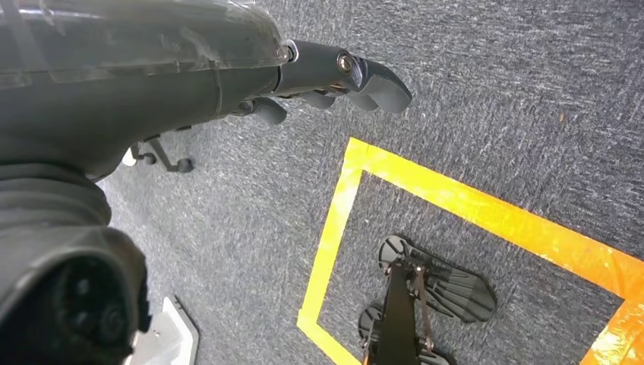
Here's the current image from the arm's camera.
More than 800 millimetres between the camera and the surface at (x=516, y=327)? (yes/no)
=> no
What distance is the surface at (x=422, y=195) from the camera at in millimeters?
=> 482 millimetres
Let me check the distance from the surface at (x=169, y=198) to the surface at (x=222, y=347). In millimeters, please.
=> 460 millimetres
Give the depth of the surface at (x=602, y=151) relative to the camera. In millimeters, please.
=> 351 millimetres
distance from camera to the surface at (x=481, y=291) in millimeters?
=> 435 millimetres
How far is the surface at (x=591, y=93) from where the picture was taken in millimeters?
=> 353 millimetres
